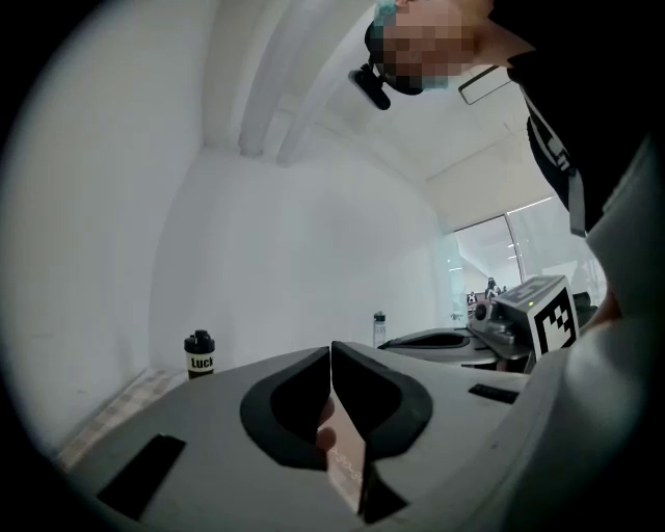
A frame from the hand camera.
Estimate the distance between the camera and the spot at (426, 136).
=> roughly 64.1 inches
Please estimate how far the spot at (364, 203) lies from the spot at (466, 241).
=> roughly 88.2 inches
Please report the distance between the lens and the spot at (364, 203).
=> roughly 46.2 inches
Which sits closer to the camera, the spot at (263, 345) or the spot at (399, 222), in this frame?
=> the spot at (263, 345)
From where the camera stands, is the spot at (466, 241) or the spot at (335, 173) closer?
=> the spot at (335, 173)
How far is the spot at (348, 267) from where the picture was taken?
=> roughly 37.7 inches
